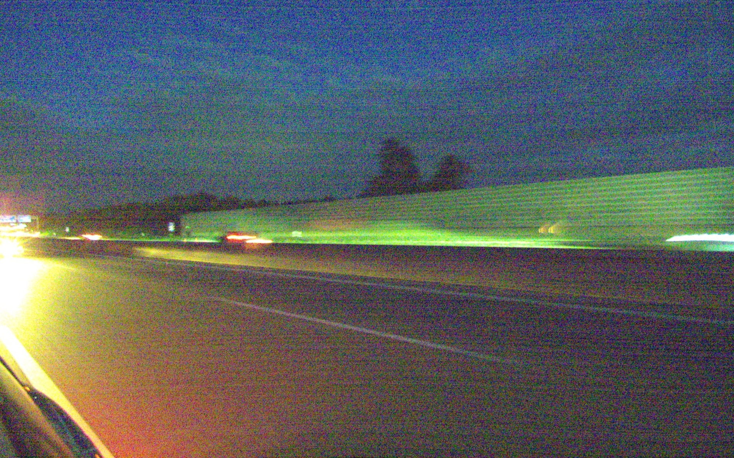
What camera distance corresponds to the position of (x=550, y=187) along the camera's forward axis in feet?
86.4

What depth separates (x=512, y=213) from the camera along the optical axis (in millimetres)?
28052

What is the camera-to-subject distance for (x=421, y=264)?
1064 cm

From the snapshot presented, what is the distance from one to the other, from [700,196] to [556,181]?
751 centimetres

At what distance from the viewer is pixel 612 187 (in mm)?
23951

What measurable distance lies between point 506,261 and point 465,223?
2202 centimetres

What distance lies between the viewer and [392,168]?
5765 cm

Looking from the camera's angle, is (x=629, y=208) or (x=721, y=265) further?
(x=629, y=208)

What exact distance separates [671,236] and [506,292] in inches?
777

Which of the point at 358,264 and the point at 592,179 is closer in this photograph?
the point at 358,264

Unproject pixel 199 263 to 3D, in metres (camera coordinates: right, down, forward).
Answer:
(-8.11, 1.73, 19.12)

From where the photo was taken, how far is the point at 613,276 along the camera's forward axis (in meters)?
7.69

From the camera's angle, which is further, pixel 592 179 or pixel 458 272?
pixel 592 179

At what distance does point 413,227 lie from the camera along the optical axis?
33821mm

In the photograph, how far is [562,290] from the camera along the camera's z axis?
815 cm

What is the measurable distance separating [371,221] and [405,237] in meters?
4.35

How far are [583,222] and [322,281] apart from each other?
21.1m

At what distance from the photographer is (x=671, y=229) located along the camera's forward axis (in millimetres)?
21979

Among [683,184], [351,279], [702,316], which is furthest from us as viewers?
[683,184]

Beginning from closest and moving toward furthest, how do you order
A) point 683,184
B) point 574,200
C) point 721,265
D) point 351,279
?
point 721,265 → point 351,279 → point 683,184 → point 574,200

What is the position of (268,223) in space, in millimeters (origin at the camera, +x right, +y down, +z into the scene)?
(-11803, -546, 48587)

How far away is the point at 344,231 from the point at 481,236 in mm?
14941

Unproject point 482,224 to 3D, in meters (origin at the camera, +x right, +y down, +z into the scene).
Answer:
(9.43, -0.21, 29.64)
